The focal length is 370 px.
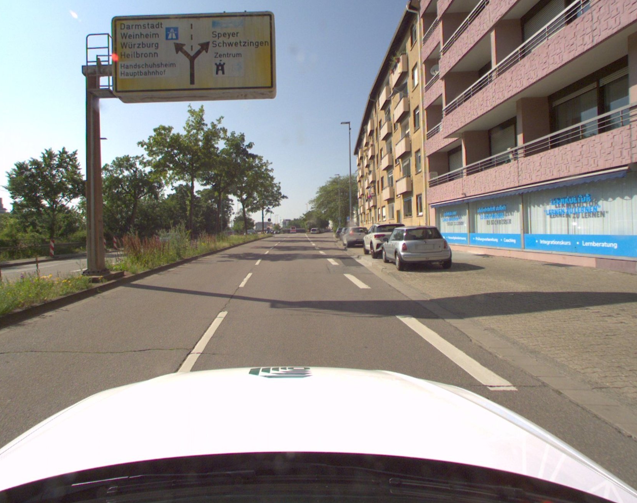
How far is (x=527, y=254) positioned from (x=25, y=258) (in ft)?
89.7

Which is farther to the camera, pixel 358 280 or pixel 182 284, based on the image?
pixel 358 280

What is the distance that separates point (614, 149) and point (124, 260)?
1508cm

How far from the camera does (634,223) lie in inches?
395

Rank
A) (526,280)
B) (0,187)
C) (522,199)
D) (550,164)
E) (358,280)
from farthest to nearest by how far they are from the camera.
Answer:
(0,187)
(522,199)
(550,164)
(358,280)
(526,280)

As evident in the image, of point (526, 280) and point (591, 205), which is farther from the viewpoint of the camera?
point (591, 205)

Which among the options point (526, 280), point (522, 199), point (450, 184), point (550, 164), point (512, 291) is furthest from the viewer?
point (450, 184)

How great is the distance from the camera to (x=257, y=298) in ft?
26.6

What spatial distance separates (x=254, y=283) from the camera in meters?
10.3

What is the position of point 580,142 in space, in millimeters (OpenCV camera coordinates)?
(7109, -3004, 11035)

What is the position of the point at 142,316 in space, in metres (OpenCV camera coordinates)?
(-3.09, 1.12, 6.27)

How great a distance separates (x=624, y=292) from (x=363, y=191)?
5004 cm

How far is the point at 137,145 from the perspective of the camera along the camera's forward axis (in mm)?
20357

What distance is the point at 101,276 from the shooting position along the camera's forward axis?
32.7 feet

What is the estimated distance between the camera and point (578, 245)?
11.7 meters

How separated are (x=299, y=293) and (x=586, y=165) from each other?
8.59 m

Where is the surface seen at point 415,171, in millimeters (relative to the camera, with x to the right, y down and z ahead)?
(6279, -5352, 25603)

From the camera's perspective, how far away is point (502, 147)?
17.1m

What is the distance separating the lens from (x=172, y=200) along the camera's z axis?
6149 centimetres

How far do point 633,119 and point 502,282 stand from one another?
478 cm

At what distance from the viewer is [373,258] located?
17.0 metres

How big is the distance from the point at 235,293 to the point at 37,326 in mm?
4093

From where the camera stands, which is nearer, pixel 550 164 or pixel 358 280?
pixel 358 280
